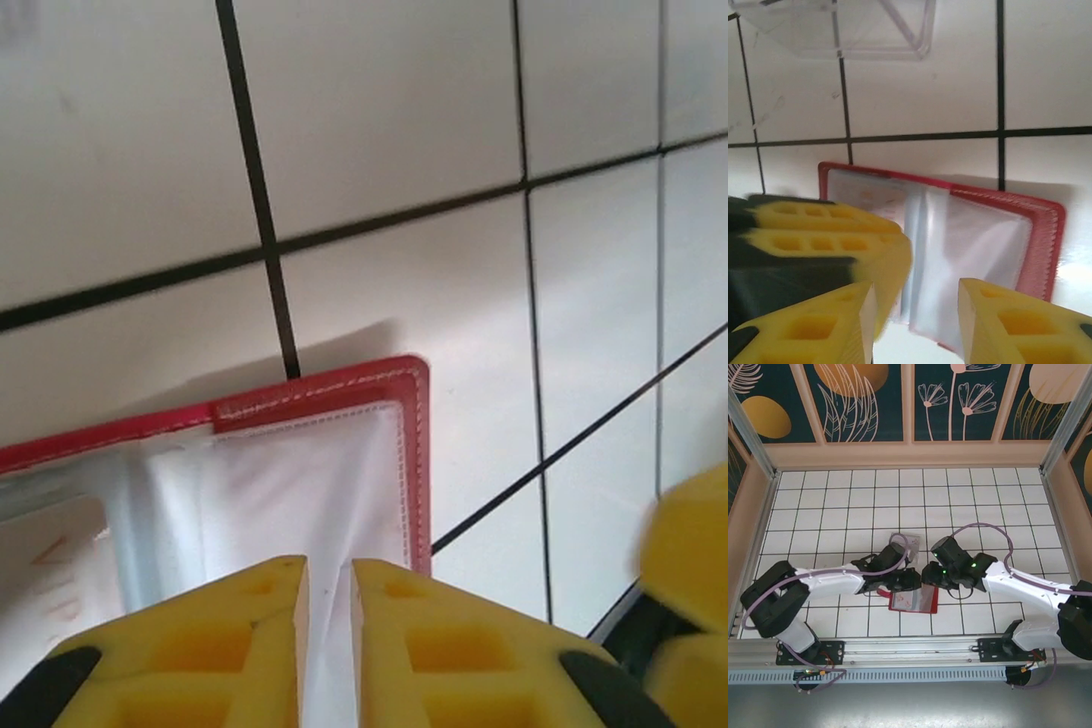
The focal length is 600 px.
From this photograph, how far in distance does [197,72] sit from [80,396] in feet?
0.216

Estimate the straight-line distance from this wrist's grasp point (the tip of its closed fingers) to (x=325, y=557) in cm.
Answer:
5.8

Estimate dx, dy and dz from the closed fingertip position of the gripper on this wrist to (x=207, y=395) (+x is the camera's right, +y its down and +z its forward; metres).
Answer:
(-0.028, -0.028, 0.031)

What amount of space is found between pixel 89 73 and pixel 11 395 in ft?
0.187

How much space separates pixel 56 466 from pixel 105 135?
59 mm

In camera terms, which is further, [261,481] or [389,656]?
[261,481]

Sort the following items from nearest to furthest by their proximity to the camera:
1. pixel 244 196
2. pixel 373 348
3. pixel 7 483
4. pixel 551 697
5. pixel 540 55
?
1. pixel 551 697
2. pixel 7 483
3. pixel 244 196
4. pixel 373 348
5. pixel 540 55

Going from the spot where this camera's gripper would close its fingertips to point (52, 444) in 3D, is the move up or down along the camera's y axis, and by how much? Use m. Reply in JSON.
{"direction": "up", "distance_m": 0.021}

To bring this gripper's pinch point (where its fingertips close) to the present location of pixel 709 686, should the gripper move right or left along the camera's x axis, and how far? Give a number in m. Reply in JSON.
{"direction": "right", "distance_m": 0.041}

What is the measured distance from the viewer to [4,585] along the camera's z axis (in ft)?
0.299

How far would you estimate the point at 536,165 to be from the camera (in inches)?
7.69

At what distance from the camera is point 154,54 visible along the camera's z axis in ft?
0.352

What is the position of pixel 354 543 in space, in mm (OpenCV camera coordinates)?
(-3, 47, 156)

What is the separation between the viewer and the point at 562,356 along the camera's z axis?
22.3 cm

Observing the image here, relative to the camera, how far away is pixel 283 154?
130 mm

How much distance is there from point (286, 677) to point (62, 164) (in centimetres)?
8.8

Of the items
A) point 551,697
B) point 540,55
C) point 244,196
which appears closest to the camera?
point 551,697

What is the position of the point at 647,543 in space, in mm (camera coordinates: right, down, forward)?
(43, 28, 94)

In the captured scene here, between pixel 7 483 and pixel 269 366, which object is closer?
pixel 7 483

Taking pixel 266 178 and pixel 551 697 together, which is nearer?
pixel 551 697

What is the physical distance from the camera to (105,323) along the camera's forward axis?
0.108m

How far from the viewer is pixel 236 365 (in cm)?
12.8

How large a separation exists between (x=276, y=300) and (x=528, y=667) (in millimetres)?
92

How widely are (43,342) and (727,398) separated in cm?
37.0

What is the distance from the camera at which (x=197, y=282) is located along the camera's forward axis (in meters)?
0.120

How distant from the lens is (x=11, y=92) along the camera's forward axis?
0.092 m

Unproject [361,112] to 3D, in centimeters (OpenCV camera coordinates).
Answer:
(-0.1, -6.0, 14.3)
